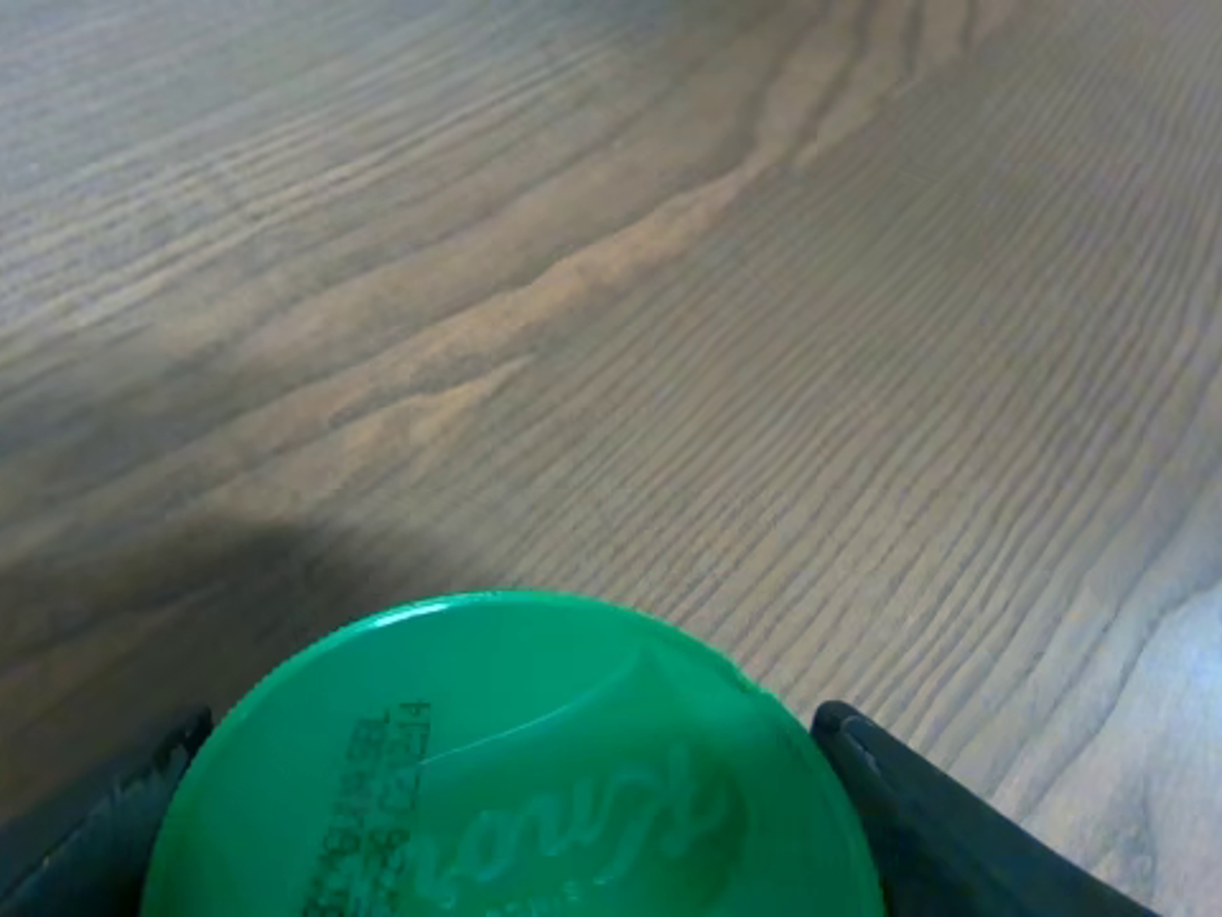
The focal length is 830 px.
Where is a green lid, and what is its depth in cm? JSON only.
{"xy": [510, 755], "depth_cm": 8.0}
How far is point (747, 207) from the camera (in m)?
0.276
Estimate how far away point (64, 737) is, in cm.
15.8
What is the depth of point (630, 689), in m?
0.084
